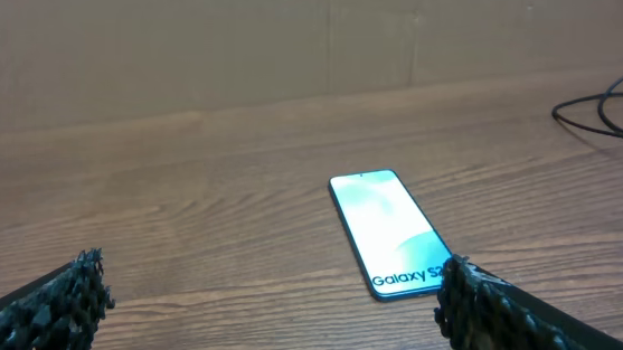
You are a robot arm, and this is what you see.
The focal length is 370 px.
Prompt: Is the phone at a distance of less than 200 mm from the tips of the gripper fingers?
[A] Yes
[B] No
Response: B

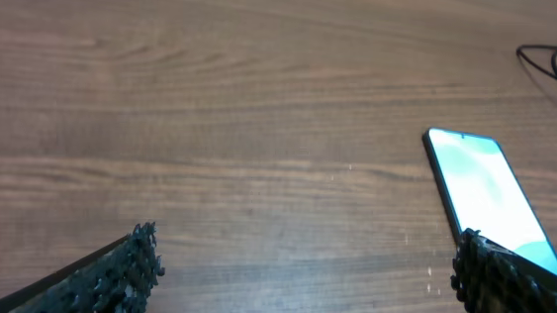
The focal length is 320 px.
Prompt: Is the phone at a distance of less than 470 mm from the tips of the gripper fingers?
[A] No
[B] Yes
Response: B

